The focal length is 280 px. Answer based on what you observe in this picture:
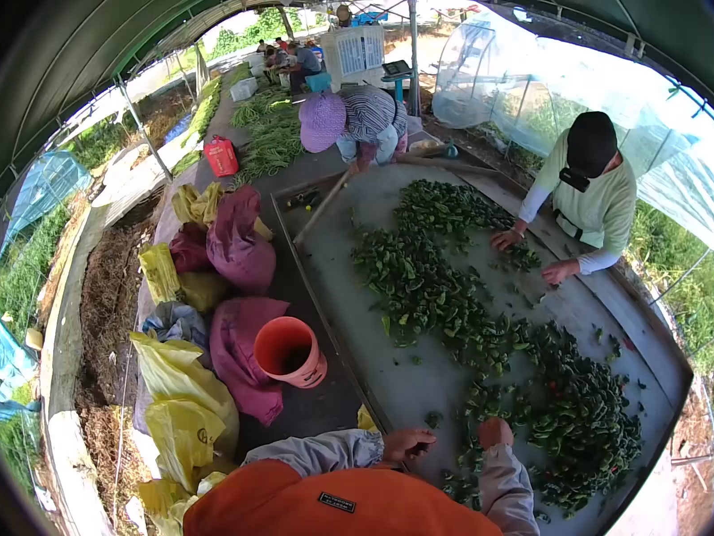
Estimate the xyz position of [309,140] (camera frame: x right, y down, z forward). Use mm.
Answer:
(-260, -669, 1322)

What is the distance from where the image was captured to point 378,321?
0.846m

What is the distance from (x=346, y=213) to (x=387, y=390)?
2.582 feet

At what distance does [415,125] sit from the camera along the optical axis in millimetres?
3019

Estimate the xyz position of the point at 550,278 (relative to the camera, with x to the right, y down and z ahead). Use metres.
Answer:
(0.698, 0.039, 0.812)

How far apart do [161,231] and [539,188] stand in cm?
347.0

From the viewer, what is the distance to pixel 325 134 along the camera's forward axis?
126.5 centimetres

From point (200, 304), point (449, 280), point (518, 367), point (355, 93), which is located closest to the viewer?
point (518, 367)

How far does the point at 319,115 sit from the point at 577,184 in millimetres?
1144

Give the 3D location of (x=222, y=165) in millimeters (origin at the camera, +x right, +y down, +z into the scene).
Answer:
(-1505, -1122, 2635)

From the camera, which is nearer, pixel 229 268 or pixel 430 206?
pixel 430 206

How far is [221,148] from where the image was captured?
249.9 cm

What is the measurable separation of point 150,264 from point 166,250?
200mm

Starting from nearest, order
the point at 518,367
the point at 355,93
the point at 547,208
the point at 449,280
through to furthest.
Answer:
the point at 518,367
the point at 449,280
the point at 547,208
the point at 355,93

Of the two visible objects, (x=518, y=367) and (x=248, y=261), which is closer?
(x=518, y=367)

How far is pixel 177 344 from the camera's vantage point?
89.1cm

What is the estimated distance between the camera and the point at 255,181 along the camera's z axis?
2.543 metres

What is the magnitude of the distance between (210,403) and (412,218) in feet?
4.042

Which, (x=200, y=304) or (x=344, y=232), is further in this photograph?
(x=200, y=304)

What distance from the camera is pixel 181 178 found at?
302.7cm

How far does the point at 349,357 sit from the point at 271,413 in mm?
854

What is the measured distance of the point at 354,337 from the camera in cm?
83.0

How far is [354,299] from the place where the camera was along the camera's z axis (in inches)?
35.55
